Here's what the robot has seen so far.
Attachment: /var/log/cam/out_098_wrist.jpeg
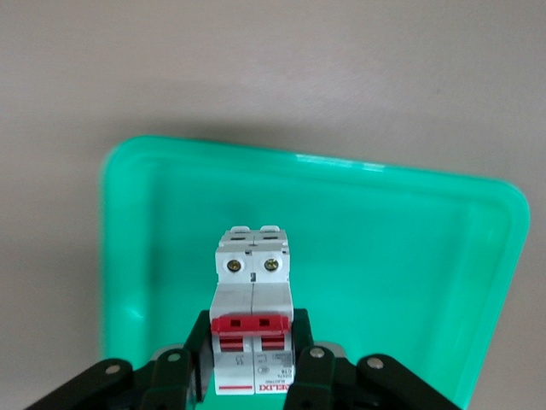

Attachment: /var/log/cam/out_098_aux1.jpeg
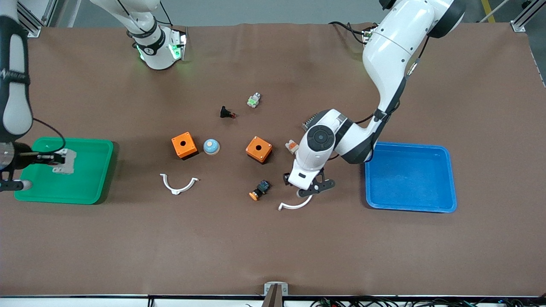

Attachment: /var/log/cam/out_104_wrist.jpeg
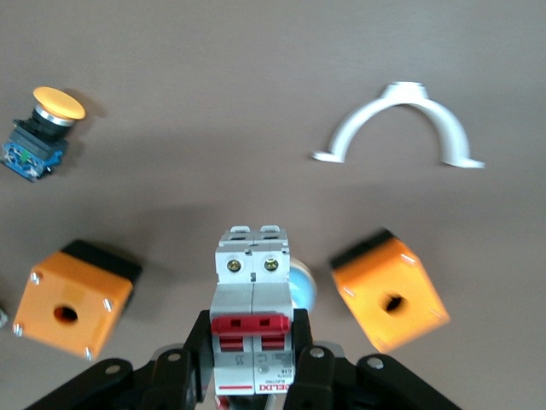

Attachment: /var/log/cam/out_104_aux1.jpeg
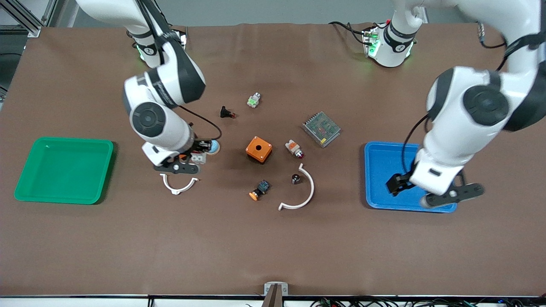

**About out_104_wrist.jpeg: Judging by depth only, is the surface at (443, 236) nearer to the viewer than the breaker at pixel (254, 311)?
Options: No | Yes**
No

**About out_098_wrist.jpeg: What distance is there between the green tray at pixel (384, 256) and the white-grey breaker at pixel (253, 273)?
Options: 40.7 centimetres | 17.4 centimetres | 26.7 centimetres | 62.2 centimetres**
17.4 centimetres

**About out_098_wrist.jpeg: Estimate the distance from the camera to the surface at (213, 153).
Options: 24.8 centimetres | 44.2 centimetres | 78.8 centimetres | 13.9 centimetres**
24.8 centimetres

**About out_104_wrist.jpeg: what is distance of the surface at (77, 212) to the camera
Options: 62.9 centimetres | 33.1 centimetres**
33.1 centimetres

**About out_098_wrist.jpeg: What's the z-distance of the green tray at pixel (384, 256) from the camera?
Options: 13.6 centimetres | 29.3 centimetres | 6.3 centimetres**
29.3 centimetres

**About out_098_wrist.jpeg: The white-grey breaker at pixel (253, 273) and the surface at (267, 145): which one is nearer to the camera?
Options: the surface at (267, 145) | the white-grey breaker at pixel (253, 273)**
the white-grey breaker at pixel (253, 273)

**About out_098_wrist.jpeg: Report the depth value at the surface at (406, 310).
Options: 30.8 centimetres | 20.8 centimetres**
30.8 centimetres

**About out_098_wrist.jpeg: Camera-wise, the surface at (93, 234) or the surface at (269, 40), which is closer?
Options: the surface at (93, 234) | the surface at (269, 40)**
the surface at (269, 40)

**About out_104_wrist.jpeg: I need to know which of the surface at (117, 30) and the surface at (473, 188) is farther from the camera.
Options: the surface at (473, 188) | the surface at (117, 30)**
the surface at (473, 188)

